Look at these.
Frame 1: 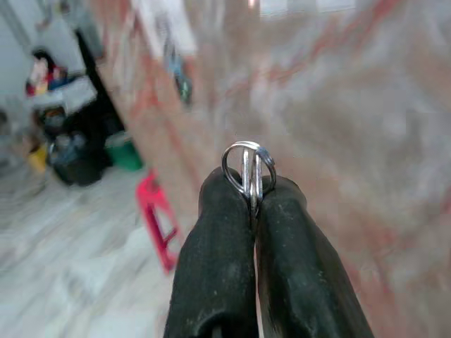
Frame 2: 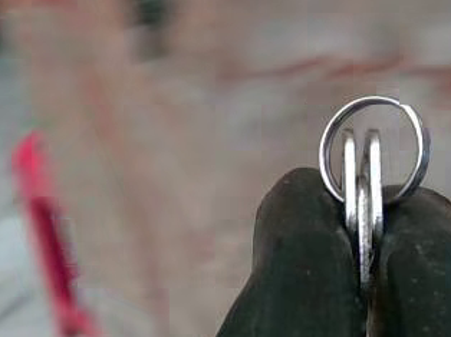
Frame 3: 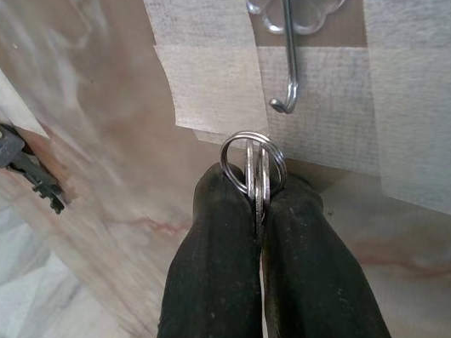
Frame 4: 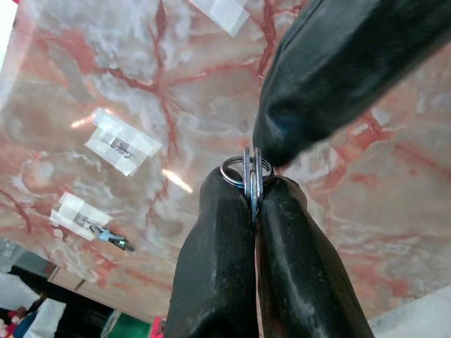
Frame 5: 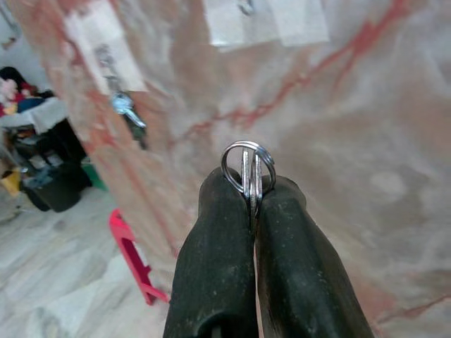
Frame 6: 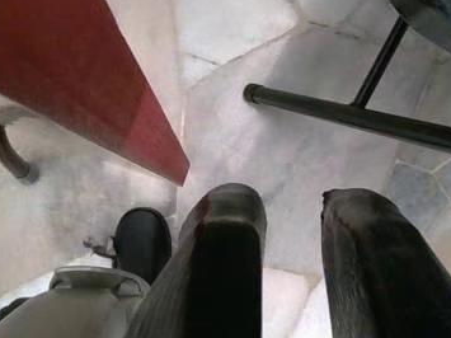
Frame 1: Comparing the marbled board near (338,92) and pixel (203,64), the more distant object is pixel (203,64).
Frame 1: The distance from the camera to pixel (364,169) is 31.5 centimeters.
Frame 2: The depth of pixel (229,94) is 28.5 centimeters.
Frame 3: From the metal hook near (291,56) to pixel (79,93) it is 10.2 centimeters.
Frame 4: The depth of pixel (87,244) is 62.3 centimeters.
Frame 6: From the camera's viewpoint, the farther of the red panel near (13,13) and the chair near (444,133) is the chair.
